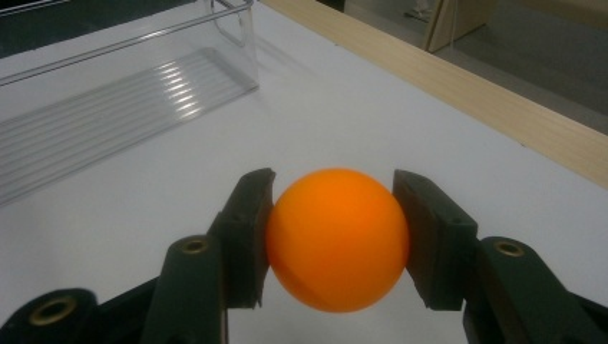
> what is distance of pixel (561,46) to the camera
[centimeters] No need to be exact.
166
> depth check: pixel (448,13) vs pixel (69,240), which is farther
pixel (448,13)
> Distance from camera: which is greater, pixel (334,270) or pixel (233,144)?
pixel (233,144)
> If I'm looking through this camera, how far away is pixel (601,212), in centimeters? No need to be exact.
20
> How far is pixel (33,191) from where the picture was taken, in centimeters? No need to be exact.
20
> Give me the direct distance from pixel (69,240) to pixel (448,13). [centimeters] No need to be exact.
175
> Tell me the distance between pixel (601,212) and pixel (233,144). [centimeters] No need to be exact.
25
